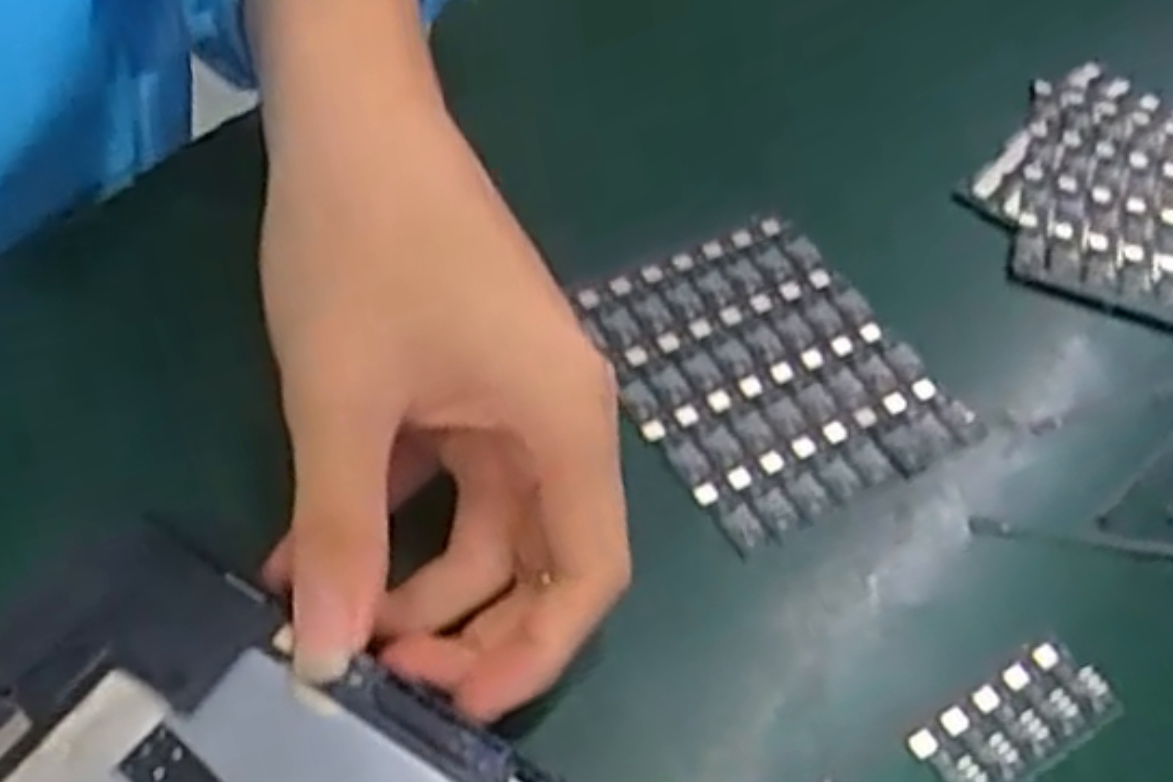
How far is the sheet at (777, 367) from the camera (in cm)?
41.3
